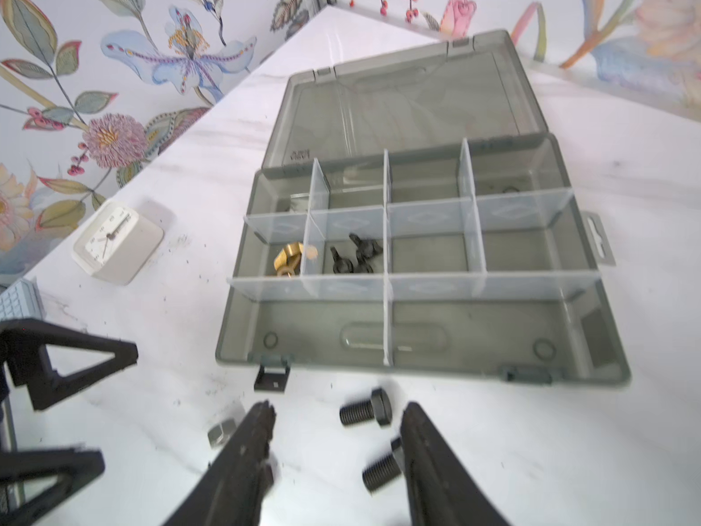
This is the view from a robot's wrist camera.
In terms of depth, which comes first from the camera: the spot at pixel column 264, row 29 or the spot at pixel column 657, row 344?
spot at pixel column 657, row 344

For this photo, is the spot at pixel column 331, row 16 or the spot at pixel column 147, row 36 closer to the camera?
spot at pixel column 147, row 36

Tell me the distance between the camera and the spot at pixel column 14, row 99. I need it in inches. Just the number.
14.0

Measure how far the spot at pixel column 14, row 99 and the spot at pixel column 296, row 204 are from each other. I need it in inches. Just the number.
15.6

